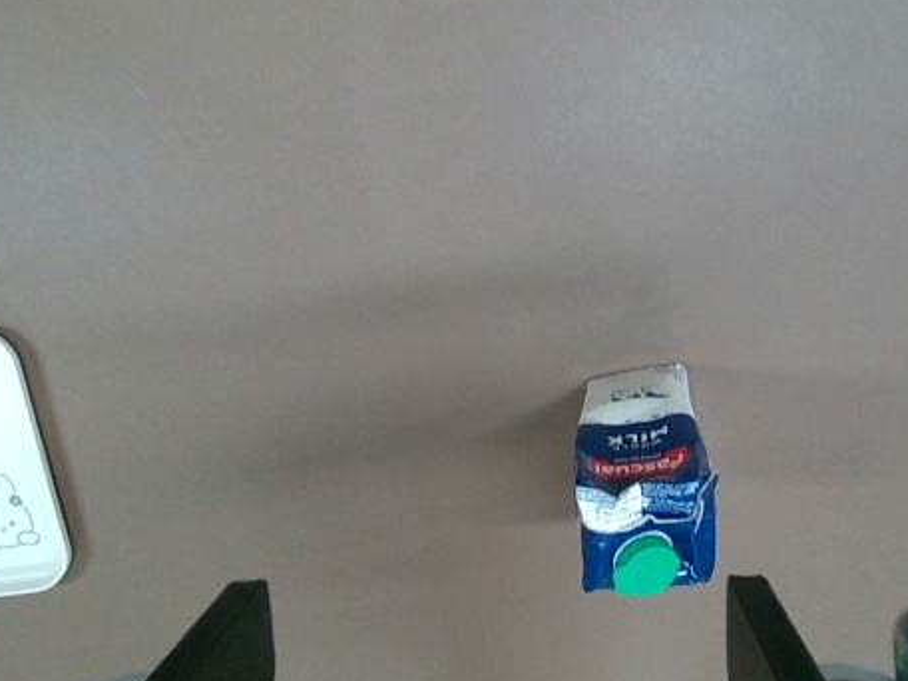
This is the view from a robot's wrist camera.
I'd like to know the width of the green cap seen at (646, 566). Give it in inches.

1.3 in.

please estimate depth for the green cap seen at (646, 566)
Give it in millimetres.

381 mm.

